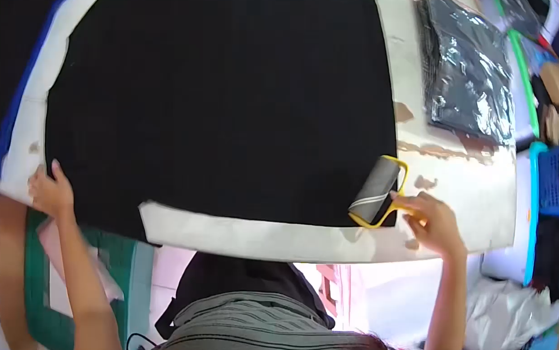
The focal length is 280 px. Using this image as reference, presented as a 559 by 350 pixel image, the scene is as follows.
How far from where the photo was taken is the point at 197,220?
0.44 m

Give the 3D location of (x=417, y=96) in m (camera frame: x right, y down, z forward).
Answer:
(0.296, -0.156, 0.521)

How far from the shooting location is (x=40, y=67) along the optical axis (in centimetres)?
41.9

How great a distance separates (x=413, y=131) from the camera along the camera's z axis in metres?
0.51

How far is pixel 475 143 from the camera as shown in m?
0.54

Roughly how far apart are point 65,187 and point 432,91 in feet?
2.40

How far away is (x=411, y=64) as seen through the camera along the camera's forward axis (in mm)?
530

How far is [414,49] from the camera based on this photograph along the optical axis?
535 mm

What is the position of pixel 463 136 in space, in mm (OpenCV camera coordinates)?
(424, -72, 531)

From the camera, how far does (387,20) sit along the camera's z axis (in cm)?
54.2

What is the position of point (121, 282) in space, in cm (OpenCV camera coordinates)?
(-48.7, 36.2, 73.8)

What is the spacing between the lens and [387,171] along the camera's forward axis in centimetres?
41.6

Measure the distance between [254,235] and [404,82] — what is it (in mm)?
424

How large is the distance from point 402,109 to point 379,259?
29.3 cm

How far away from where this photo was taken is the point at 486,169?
1.731 feet

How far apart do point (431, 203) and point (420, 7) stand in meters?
0.50
